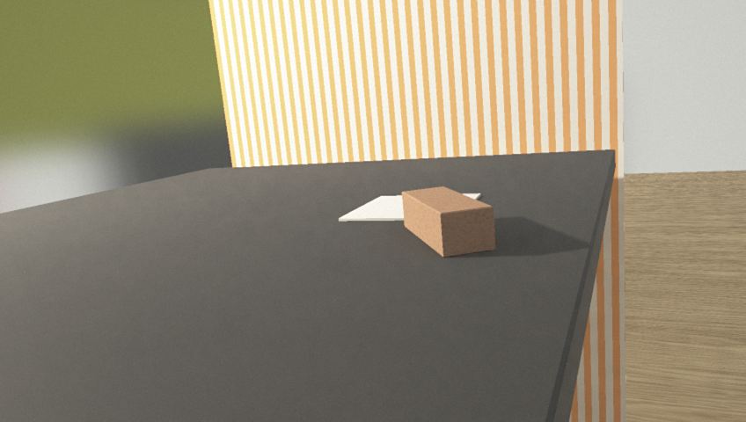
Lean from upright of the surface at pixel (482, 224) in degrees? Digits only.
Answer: 0
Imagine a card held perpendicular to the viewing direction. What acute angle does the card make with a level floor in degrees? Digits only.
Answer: 79
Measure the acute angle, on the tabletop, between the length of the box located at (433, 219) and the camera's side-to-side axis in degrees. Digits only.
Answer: 79
